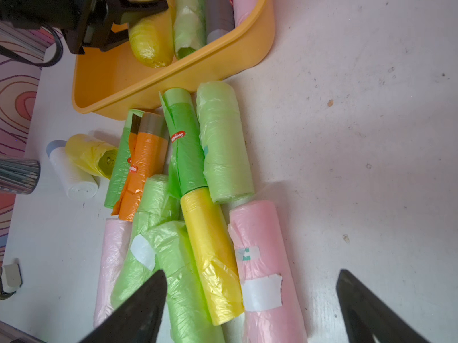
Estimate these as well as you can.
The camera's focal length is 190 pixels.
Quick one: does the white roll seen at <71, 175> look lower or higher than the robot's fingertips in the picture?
higher
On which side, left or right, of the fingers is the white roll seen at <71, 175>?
left
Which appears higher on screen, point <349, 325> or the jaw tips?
the jaw tips
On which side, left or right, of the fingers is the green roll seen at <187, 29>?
left
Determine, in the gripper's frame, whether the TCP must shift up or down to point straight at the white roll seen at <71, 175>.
down
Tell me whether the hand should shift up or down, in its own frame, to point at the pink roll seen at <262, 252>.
down
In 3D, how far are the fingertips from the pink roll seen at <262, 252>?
0.089 m
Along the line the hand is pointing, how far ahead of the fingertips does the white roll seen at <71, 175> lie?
0.245 m
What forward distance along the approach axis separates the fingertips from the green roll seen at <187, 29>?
0.247 m
